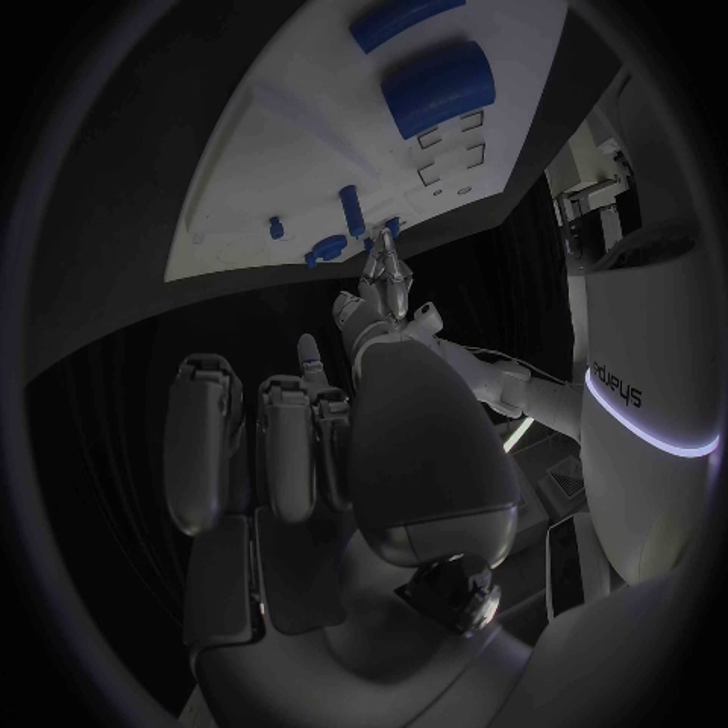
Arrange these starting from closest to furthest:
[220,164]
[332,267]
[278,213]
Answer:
1. [220,164]
2. [278,213]
3. [332,267]

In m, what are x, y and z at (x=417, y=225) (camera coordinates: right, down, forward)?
(0.128, -0.233, 0.387)

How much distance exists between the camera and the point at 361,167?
14.1 centimetres

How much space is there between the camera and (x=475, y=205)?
33.5cm

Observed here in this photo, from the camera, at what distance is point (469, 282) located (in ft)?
3.739

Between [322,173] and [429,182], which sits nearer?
[322,173]

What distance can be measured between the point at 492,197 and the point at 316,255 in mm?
356

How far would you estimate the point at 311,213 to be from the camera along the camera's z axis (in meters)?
0.187

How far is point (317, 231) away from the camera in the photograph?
0.253 metres

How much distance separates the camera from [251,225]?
0.154 meters

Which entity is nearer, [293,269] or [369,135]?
[369,135]

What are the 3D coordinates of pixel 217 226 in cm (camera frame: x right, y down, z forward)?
(-11.4, -8.8, 12.9)

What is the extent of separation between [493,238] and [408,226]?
1267mm

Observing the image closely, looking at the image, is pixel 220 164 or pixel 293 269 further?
pixel 293 269

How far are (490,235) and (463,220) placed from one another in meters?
1.072

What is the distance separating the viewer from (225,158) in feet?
0.254

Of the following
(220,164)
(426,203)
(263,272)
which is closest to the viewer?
(220,164)

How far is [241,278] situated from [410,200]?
29.3 centimetres

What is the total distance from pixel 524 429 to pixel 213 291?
7.411 feet

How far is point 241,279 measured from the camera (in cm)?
32.3

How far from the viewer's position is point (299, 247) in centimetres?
28.9

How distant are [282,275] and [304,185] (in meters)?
0.293

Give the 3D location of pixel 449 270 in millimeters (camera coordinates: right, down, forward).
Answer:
(551, -439, 1108)
